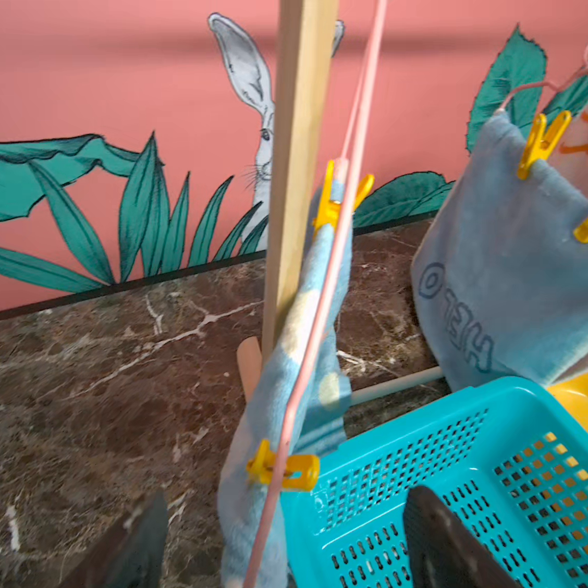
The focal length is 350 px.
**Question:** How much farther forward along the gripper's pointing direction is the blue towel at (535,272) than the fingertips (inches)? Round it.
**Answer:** 9 inches

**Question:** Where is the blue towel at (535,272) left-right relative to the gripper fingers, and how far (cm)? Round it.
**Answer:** right 22 centimetres

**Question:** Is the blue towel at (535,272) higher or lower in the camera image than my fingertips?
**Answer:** higher

